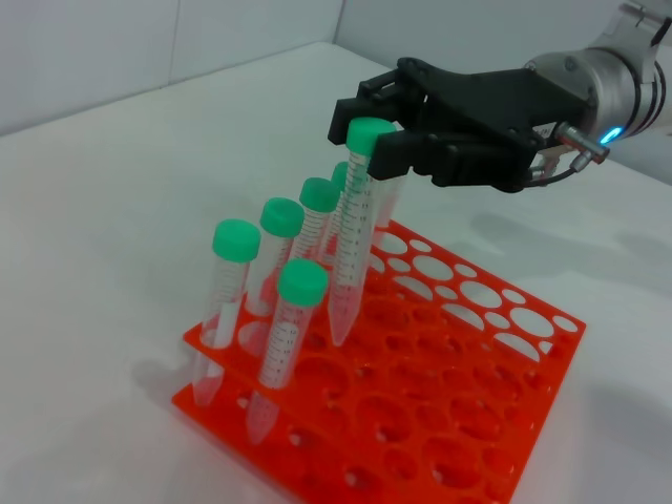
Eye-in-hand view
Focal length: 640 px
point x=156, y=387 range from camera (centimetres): 35.7
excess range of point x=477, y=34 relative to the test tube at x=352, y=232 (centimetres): 59.7
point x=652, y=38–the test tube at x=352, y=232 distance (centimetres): 21.6
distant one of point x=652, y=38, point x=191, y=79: point x=191, y=79
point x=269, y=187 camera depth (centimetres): 57.4
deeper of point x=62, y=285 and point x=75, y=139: point x=75, y=139
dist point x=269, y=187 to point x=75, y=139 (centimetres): 16.9
